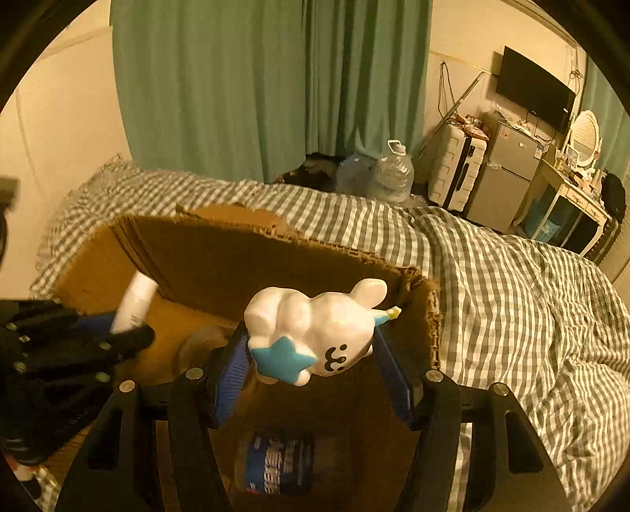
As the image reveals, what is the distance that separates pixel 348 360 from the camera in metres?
0.106

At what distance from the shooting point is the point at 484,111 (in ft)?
4.099

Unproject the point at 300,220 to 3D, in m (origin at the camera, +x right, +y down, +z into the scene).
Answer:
(-0.022, -0.066, 0.368)

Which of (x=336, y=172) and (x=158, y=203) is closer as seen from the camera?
(x=158, y=203)

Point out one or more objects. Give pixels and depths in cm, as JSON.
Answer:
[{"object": "grey checked cover", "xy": [512, 295], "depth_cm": 25.1}, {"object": "white unicorn toy", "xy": [315, 323], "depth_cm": 10.0}]

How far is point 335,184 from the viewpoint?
5.531 ft

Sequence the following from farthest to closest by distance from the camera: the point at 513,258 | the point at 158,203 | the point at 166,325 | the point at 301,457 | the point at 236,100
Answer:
1. the point at 236,100
2. the point at 158,203
3. the point at 513,258
4. the point at 166,325
5. the point at 301,457

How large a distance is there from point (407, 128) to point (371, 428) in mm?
2007

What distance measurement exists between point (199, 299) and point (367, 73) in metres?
1.938

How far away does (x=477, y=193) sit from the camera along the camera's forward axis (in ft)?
4.565

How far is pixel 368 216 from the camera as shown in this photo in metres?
0.408

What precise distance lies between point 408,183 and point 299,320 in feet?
5.034

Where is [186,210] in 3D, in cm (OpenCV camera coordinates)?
(-9.9, -4.1, 16.6)

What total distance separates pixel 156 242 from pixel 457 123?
6.070 feet

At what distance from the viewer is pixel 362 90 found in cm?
152.2

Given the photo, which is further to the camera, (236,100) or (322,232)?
(236,100)

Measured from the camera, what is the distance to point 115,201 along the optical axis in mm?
379

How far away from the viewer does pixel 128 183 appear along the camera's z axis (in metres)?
0.441
